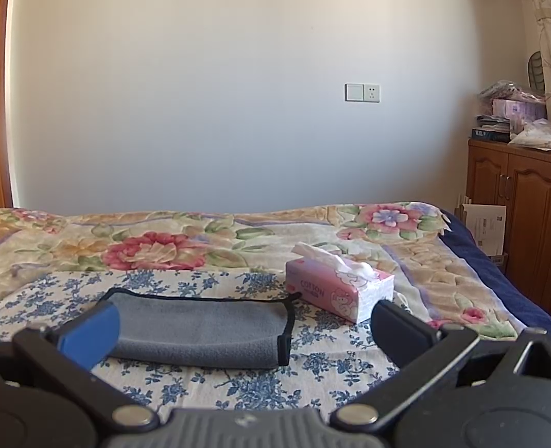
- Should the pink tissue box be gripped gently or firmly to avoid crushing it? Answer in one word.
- Gently
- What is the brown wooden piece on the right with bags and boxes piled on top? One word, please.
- Cabinet
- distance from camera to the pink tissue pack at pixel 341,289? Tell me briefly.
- Roughly 1.8 feet from the viewpoint.
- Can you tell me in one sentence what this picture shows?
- A robot gripper faces a bed with floral covers, on which lie a grey flat item with black edging and a pink tissue box, with a pale wall and a wooden cabinet behind.
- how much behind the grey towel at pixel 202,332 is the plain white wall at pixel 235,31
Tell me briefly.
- By about 3.9 feet.
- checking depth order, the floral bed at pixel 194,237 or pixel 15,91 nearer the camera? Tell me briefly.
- Closer: the floral bed at pixel 194,237
